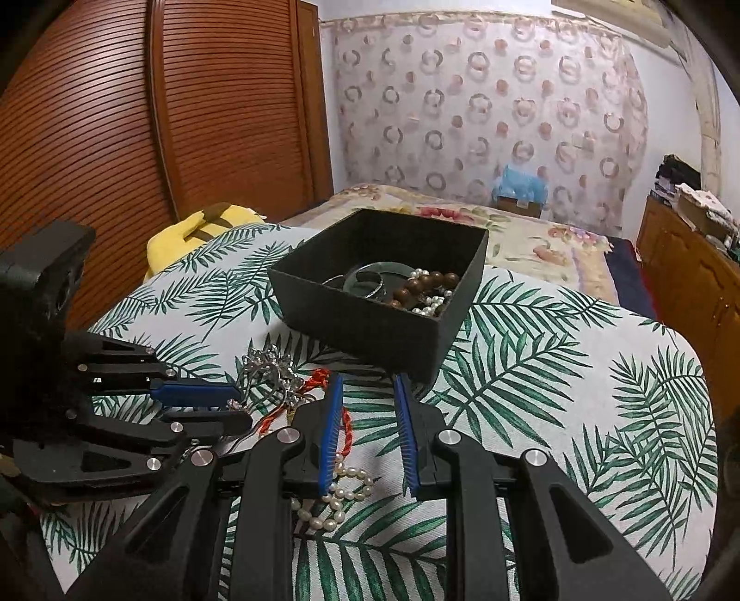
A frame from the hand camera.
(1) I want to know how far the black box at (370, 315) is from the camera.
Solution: Roughly 0.160 meters.
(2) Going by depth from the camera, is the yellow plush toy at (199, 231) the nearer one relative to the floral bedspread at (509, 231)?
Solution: Yes.
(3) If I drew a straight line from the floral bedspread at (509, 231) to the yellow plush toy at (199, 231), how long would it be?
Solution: Roughly 1.089 meters.
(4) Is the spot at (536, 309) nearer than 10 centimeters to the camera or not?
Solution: No.
